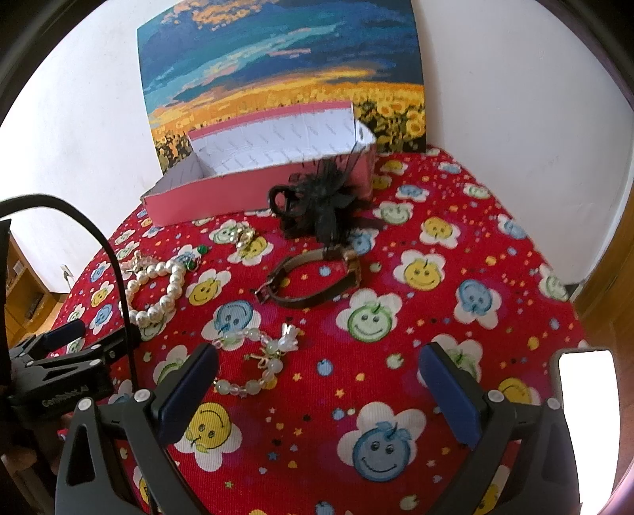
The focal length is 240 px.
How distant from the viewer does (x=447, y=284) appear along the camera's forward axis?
0.491ft

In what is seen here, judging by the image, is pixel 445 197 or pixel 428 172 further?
pixel 428 172

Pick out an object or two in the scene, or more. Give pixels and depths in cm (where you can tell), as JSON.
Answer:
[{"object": "brown strap", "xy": [313, 281], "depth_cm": 17.0}, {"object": "black feathered clip", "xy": [317, 202], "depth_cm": 18.2}, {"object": "pale bead bracelet", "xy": [254, 357]}]

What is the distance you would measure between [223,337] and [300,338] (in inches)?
1.98

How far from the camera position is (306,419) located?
0.102 m

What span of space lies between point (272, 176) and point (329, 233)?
95 mm

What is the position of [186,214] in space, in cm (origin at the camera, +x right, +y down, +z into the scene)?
(-15.8, -7.2, 25.6)

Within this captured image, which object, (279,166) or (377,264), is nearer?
(377,264)

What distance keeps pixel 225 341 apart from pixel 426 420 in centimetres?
12.3

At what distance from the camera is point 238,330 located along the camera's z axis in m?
0.145

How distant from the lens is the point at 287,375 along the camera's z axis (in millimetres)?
121

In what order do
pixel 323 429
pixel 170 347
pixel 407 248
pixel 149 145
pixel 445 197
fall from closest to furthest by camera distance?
pixel 323 429 → pixel 170 347 → pixel 407 248 → pixel 445 197 → pixel 149 145

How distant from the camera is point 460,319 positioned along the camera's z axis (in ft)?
0.426

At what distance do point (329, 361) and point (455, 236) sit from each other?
14.9 cm

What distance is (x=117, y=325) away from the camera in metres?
0.161

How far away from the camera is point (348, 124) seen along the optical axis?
0.311 meters

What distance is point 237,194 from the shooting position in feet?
0.768

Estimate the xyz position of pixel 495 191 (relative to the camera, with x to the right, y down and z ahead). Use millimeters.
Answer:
(384, -178, 398)
